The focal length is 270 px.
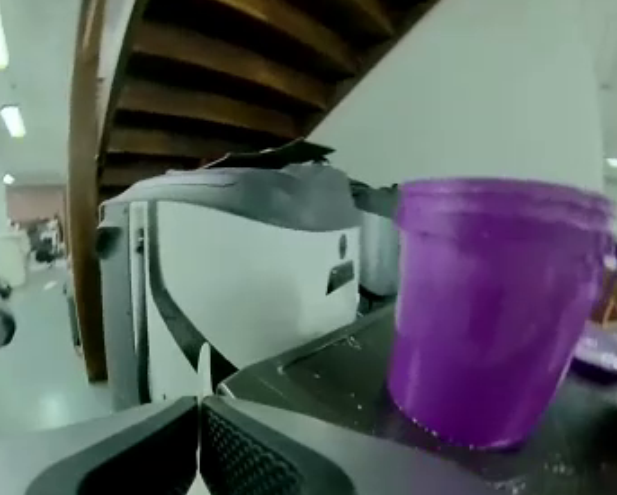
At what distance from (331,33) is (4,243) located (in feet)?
14.233

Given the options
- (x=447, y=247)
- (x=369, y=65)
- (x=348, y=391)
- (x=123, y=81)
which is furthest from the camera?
(x=369, y=65)

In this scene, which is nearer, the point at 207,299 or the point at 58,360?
the point at 207,299

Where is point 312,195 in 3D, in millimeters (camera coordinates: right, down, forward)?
(8, -94, 502)

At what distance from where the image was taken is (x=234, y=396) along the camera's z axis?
0.623 feet

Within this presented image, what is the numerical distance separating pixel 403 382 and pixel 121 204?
644 millimetres

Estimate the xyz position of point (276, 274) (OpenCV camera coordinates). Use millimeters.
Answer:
(-51, 44, 445)

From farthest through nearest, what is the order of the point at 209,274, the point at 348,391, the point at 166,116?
the point at 166,116
the point at 209,274
the point at 348,391

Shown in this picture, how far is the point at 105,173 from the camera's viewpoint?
119.2 centimetres

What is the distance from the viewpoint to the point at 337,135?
163.7 cm

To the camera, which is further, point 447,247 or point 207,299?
point 207,299

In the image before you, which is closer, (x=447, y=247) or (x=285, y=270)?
(x=447, y=247)

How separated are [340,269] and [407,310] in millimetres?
384

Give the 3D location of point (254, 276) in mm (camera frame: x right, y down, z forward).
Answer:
(-85, 47, 436)

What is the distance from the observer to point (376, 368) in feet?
0.856

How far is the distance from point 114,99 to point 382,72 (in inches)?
53.95

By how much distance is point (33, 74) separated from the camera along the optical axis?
62.92 inches

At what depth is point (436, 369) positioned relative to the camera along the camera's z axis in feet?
0.597

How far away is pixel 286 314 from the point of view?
459mm

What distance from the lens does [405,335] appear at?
211 mm

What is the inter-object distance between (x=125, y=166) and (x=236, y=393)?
156.0 cm

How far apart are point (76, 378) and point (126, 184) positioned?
1251 mm

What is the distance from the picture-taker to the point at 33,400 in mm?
816
